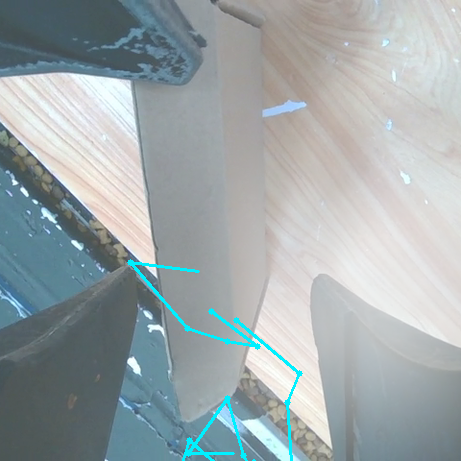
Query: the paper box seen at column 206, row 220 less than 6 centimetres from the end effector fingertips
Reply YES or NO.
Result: YES
